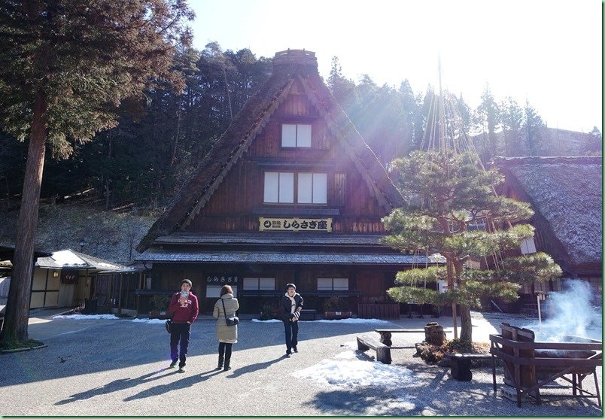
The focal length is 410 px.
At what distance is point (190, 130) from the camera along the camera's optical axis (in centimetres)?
3622

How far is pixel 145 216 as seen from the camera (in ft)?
110

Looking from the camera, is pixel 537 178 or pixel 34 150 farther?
pixel 537 178

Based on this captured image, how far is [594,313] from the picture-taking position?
47.0ft

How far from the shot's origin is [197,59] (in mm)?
36750

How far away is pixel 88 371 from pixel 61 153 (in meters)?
7.81

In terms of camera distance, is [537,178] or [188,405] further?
[537,178]

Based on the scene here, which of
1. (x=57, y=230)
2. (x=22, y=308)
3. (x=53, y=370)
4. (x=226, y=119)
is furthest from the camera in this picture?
(x=226, y=119)

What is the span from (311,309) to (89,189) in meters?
29.0

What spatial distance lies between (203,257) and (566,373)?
12895 mm

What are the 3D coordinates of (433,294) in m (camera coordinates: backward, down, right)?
(-7.87, 1.65, 2.53)

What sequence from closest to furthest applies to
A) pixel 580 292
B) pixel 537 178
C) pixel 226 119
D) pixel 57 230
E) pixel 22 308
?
pixel 22 308
pixel 580 292
pixel 537 178
pixel 57 230
pixel 226 119

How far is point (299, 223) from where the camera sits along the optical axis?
1780cm

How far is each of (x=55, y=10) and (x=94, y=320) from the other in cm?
1202

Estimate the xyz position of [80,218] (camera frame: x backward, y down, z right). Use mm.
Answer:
(-32438, 721, -17745)

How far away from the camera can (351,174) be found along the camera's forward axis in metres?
18.3

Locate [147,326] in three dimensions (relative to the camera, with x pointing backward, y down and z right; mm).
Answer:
(-13766, 3950, -5262)

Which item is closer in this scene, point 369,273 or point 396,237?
point 396,237

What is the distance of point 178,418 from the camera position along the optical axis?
182 inches

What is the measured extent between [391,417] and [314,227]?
13017 millimetres

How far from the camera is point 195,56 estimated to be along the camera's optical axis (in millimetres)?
36469

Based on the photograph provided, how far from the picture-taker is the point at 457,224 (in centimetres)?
925

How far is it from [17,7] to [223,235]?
1018 centimetres
